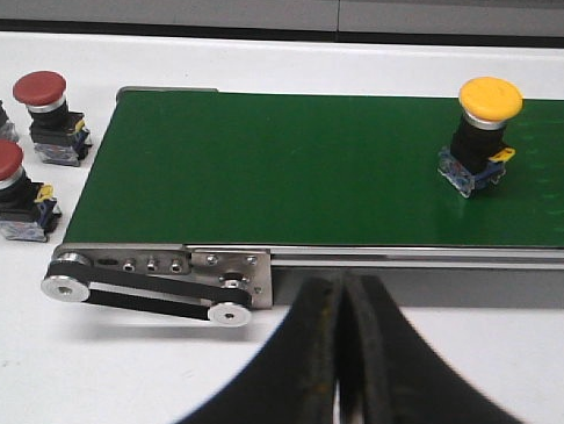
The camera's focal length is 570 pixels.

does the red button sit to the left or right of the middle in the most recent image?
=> left
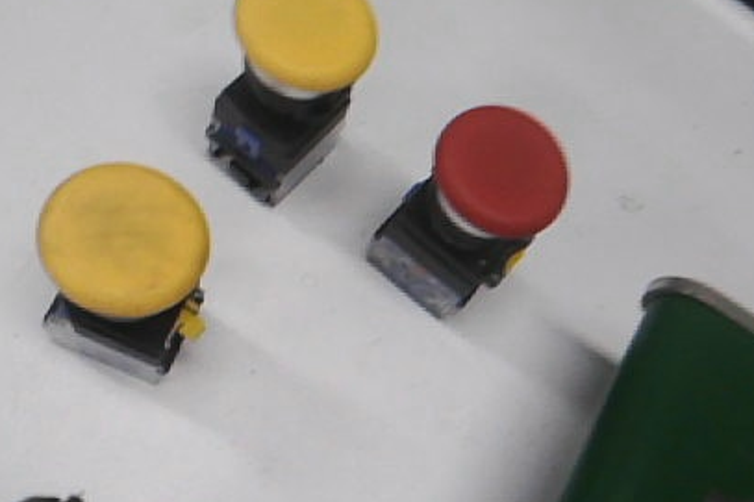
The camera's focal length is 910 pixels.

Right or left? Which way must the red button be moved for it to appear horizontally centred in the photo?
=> left
